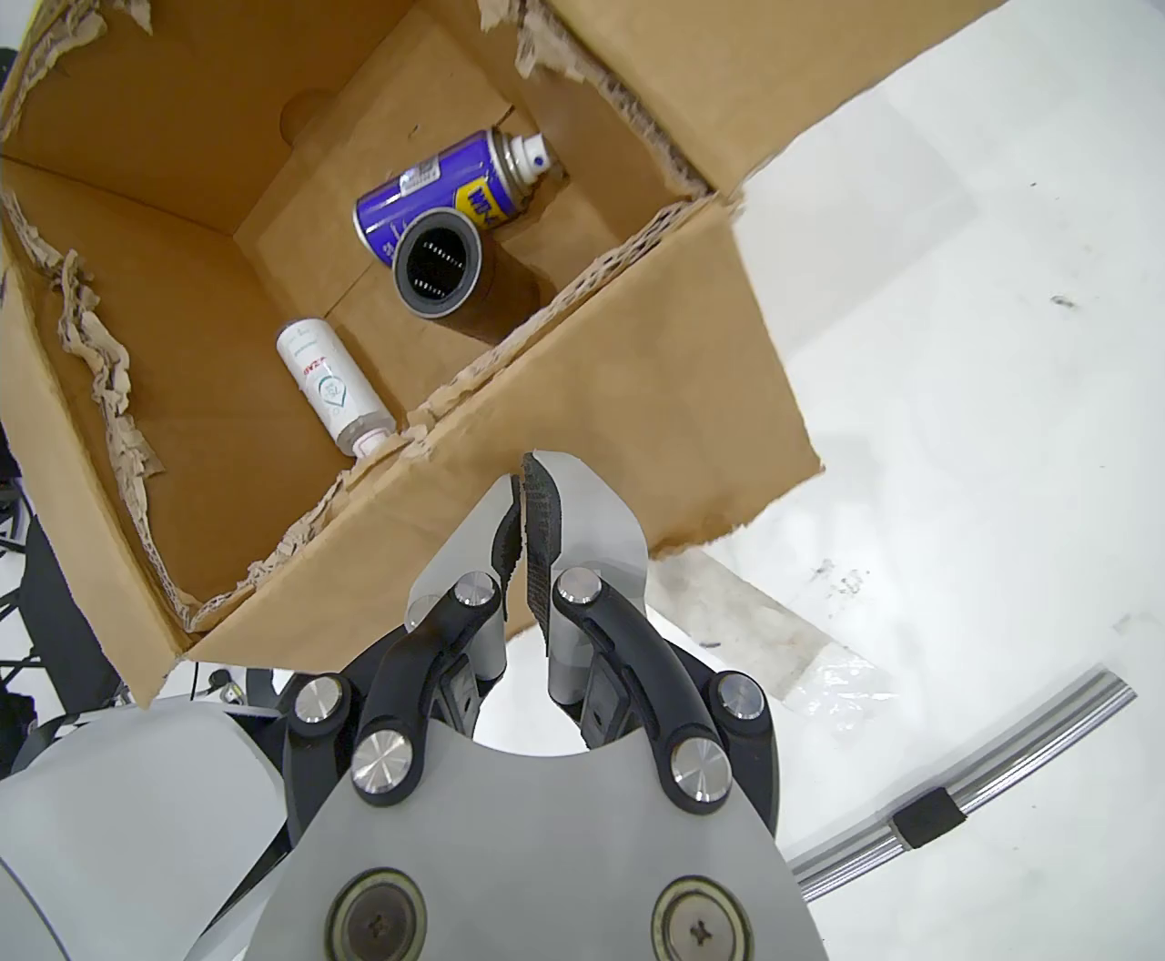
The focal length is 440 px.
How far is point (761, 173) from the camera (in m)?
0.22
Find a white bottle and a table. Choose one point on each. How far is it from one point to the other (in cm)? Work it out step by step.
White bottle: pixel (332, 388), depth ~ 25.8 cm
Table: pixel (956, 318), depth ~ 19.6 cm
Offset in the image plane ~ 32.9 cm
Depth offset = 25.8 - 19.6 = 6.2 cm
Total distance = sqrt(offset in the image plane**2 + depth offset**2) = sqrt(32.9**2 + 6.2**2) = 33.5 cm
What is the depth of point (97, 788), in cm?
29.1
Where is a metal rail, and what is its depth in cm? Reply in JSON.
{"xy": [1002, 755], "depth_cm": 20.3}
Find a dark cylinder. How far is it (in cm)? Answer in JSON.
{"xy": [439, 264], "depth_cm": 20.8}
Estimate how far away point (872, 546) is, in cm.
21.7
